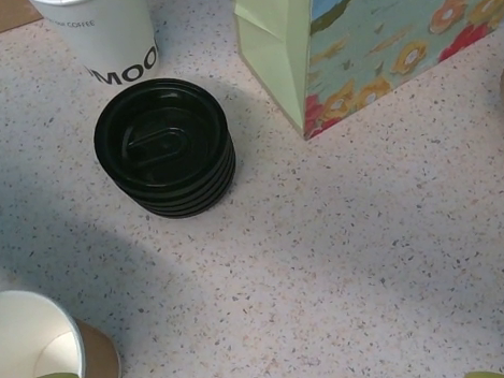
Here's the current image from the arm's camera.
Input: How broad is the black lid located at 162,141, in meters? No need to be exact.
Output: 0.09 m
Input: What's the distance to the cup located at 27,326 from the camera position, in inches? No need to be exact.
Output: 10 in
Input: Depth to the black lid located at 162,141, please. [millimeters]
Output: 303 mm
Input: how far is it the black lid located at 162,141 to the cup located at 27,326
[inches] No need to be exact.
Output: 6 in
